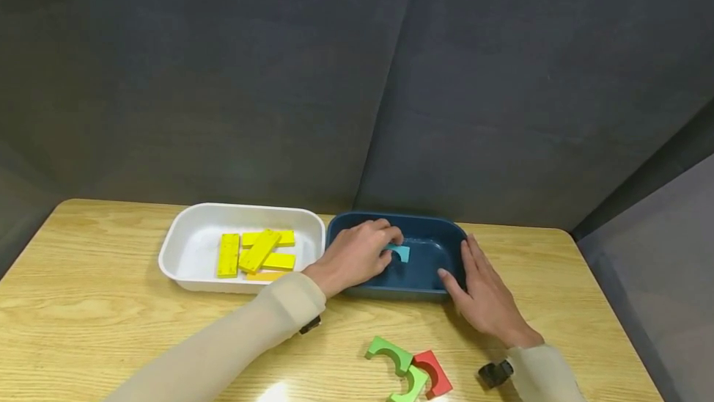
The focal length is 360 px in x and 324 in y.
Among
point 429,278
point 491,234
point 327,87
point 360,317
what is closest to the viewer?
point 327,87

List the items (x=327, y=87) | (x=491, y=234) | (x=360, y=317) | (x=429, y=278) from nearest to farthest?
(x=327, y=87)
(x=360, y=317)
(x=429, y=278)
(x=491, y=234)

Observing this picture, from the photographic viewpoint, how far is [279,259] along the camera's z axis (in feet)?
1.98

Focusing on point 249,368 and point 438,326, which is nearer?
point 249,368

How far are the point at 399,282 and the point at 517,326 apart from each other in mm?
195

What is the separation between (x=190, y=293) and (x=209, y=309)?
0.149 feet

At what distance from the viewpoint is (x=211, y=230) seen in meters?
0.62

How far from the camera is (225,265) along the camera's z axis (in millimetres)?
574

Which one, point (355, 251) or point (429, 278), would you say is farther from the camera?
point (429, 278)

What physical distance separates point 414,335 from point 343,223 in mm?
226

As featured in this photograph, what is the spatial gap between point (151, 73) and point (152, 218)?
1.040 feet

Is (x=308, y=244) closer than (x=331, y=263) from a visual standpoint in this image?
No

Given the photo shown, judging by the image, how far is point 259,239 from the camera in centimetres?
60.4

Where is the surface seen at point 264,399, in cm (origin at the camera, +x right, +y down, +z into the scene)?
(-12.1, 28.8, 45.7)

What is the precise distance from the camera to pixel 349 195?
2.079 ft

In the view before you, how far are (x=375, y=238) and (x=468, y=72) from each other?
265 mm

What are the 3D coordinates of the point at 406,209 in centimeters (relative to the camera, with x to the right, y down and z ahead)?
(9.4, 1.8, 68.2)

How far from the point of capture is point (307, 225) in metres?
0.66

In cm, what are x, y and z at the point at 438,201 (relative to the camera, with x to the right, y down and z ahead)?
(15.0, 0.2, 66.2)

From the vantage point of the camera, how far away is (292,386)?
473mm

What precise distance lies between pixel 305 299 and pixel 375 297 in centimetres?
19.8

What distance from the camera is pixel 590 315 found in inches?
24.13

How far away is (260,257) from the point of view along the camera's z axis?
22.81 inches
